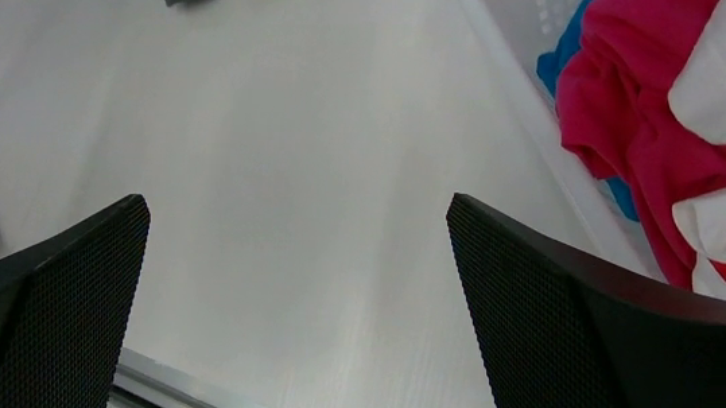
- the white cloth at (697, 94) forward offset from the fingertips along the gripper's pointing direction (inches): 2.6
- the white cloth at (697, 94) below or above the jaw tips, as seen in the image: above
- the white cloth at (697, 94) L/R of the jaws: right
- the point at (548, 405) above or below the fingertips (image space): below
